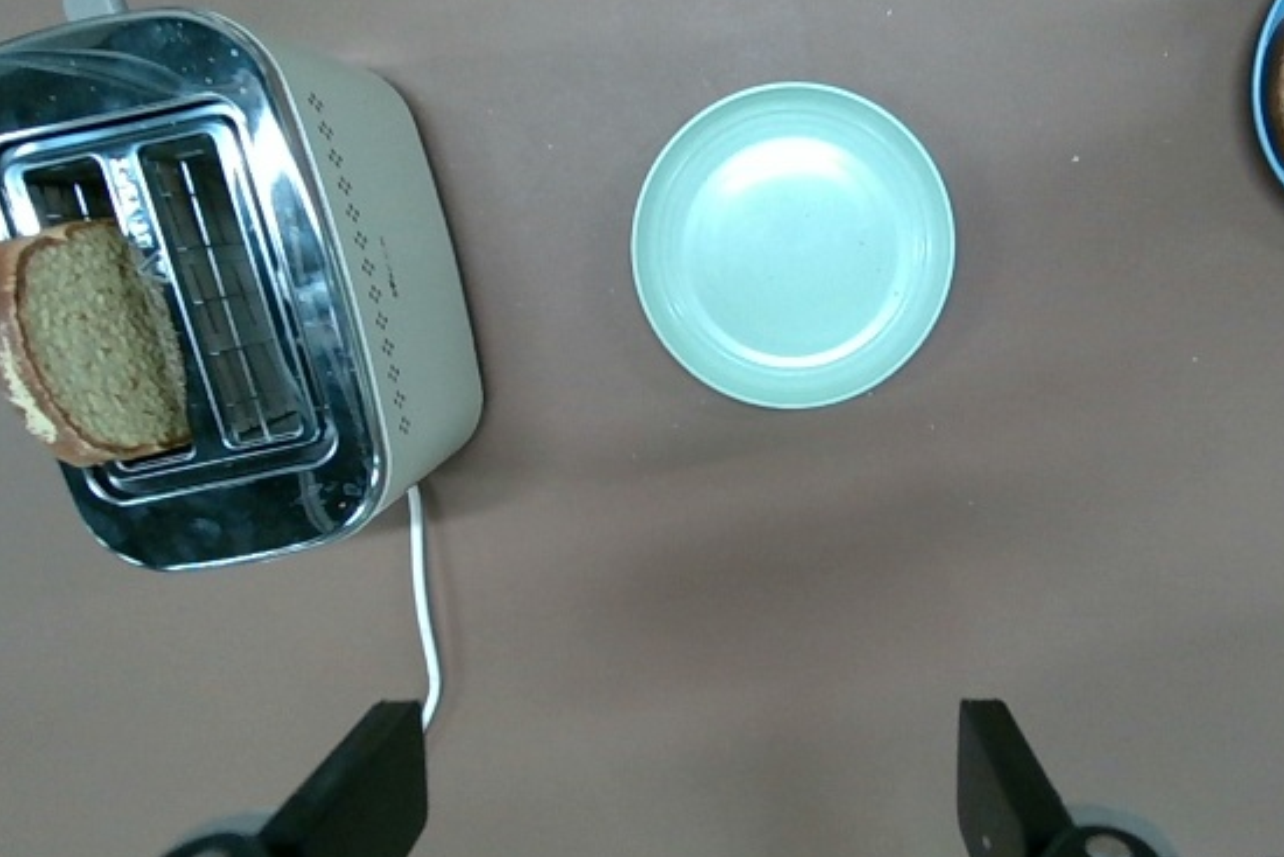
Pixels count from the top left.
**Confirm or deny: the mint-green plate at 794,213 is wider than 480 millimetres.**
No.

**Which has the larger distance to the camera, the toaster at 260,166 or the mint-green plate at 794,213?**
mint-green plate

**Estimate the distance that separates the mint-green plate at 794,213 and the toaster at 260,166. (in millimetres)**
300

